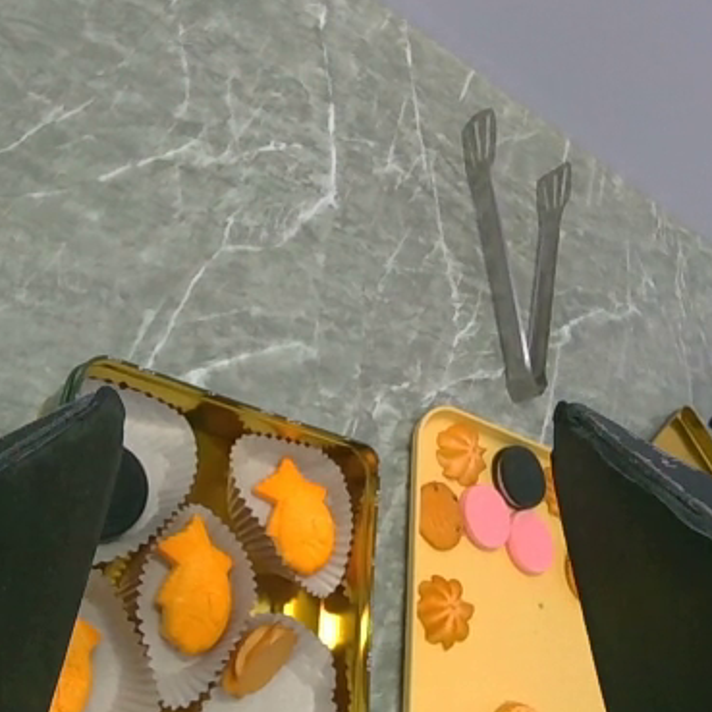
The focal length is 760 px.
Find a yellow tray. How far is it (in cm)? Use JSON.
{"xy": [523, 653], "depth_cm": 49.6}
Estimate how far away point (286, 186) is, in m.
0.537
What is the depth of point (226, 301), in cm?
46.3
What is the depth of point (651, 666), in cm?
9.9
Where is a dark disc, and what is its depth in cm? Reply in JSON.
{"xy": [518, 479], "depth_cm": 54.7}
